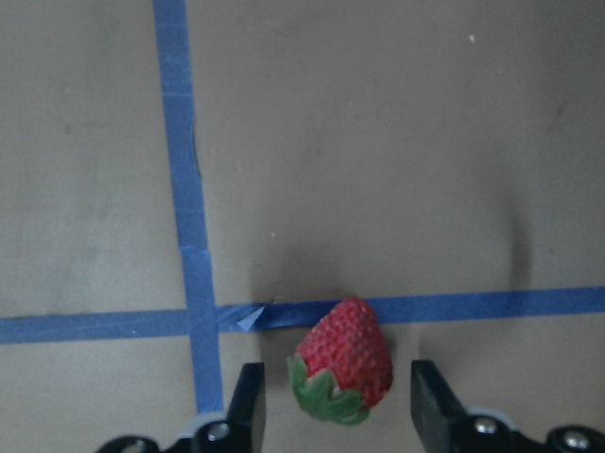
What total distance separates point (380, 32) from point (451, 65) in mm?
25

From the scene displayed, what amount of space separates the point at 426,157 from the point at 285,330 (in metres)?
0.077

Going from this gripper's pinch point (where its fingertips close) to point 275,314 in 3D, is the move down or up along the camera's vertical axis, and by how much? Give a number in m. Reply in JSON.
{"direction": "up", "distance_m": 0.027}

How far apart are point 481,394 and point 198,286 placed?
11.1 centimetres

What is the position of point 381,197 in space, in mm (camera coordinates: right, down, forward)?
(26, -10, 148)

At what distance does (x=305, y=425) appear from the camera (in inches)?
6.41

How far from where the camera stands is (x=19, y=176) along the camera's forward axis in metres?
0.145

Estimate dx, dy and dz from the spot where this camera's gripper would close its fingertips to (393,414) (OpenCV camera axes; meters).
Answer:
(0.021, 0.012, 0.002)

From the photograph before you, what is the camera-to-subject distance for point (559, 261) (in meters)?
0.153

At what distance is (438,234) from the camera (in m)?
0.151

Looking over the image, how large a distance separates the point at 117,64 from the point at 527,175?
139mm

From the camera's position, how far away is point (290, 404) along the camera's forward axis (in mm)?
161

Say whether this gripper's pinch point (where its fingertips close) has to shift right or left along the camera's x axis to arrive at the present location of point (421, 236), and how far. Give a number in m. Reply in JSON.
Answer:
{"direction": "right", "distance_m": 0.028}

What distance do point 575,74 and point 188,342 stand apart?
15.9 centimetres

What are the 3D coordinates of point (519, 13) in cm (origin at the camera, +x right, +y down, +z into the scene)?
(6.8, -6.8, 13.8)

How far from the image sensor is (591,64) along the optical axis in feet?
0.463

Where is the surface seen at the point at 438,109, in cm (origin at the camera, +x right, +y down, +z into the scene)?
(4.4, -3.9, 14.3)

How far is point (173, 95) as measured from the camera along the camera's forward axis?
0.463 ft

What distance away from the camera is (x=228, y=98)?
0.465 feet

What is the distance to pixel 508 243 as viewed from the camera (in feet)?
0.497

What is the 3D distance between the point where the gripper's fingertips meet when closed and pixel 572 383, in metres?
0.087

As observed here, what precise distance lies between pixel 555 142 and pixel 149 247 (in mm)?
141
